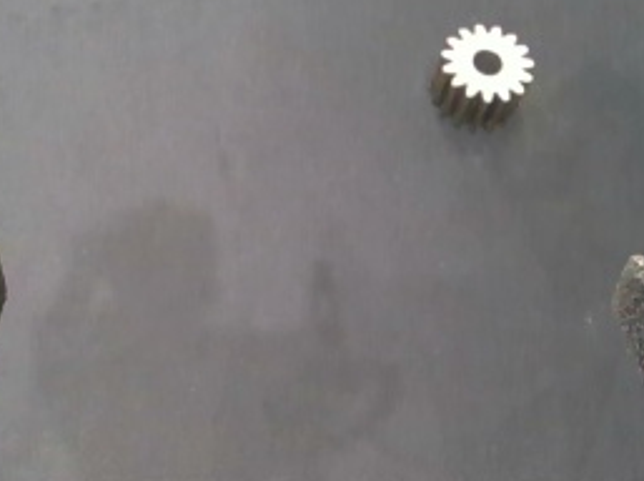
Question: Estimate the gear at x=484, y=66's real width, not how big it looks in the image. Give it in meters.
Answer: 0.041

